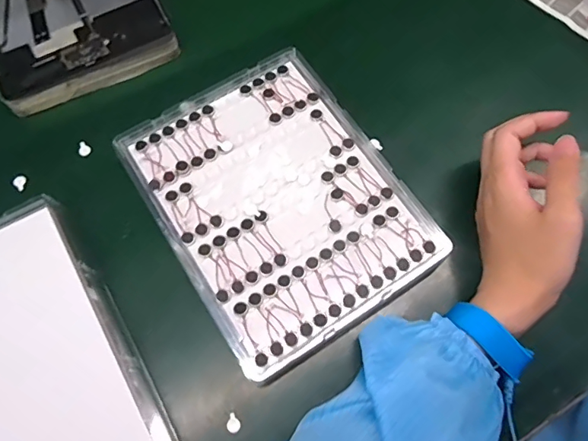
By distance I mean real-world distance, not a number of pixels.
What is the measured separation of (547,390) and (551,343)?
34 millimetres

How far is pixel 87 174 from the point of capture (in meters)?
0.388

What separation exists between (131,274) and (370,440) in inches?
8.31

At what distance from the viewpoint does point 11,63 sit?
412 mm

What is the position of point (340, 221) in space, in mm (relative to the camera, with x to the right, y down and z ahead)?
(34, 1, 352)

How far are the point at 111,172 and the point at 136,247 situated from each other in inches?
2.76

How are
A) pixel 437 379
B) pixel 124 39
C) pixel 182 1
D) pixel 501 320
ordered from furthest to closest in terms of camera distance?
1. pixel 182 1
2. pixel 124 39
3. pixel 501 320
4. pixel 437 379

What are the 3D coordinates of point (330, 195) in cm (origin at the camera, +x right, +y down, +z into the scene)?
(2.8, -1.9, 35.9)

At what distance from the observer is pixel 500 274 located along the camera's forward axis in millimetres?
305

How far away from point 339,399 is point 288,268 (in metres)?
0.095

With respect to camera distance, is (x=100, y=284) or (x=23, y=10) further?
(x=23, y=10)

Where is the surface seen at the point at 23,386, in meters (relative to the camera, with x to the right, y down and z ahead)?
(-0.237, 0.146, 0.421)

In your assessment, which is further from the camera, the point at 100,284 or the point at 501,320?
the point at 100,284

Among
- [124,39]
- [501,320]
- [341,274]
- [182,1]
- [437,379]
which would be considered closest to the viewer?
[437,379]

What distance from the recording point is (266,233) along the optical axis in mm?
351

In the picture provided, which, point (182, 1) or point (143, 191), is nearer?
point (143, 191)

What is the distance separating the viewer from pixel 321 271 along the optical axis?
340 millimetres

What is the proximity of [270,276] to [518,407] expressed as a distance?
195 millimetres

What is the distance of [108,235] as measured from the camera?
37.1cm

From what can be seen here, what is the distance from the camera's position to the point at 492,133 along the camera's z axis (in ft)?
1.128

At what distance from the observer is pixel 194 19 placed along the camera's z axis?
473 millimetres

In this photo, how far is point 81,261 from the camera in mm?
353

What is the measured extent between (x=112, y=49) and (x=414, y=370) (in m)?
0.359
